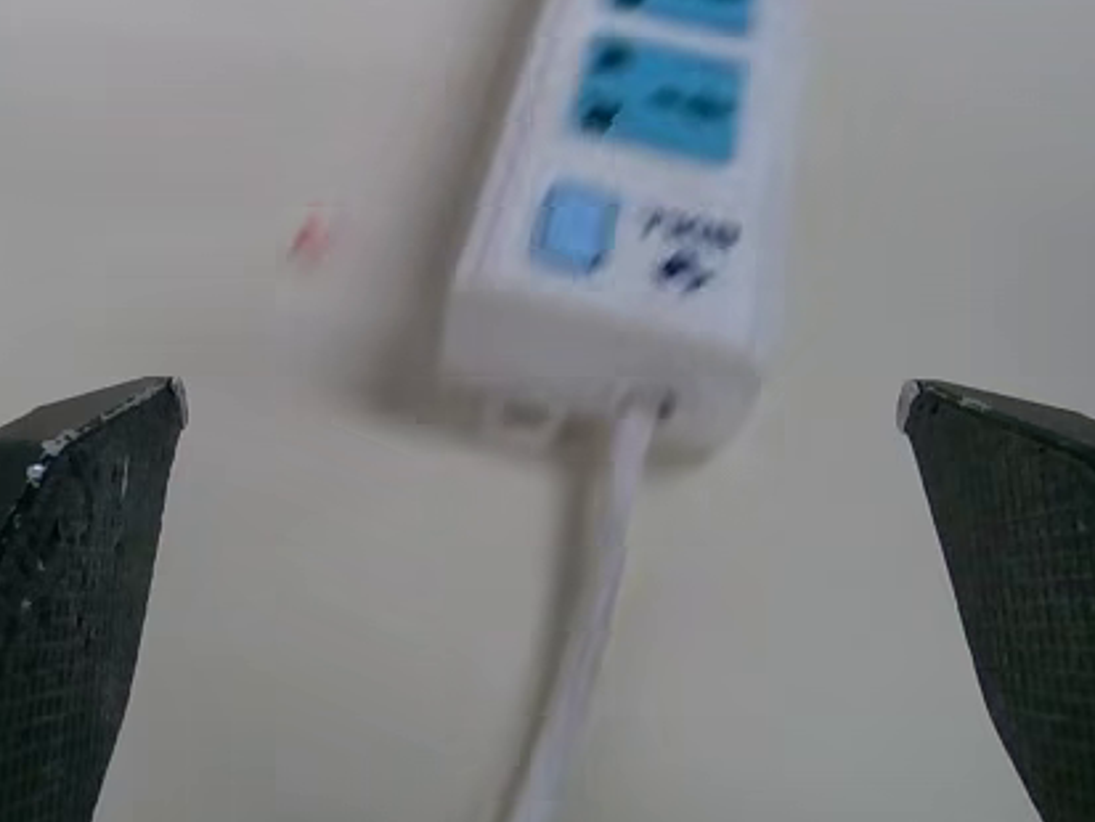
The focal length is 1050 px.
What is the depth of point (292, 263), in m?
0.200
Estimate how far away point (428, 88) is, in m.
0.234
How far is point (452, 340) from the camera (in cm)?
17.9
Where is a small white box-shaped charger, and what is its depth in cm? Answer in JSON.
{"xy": [619, 266], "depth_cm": 17.5}
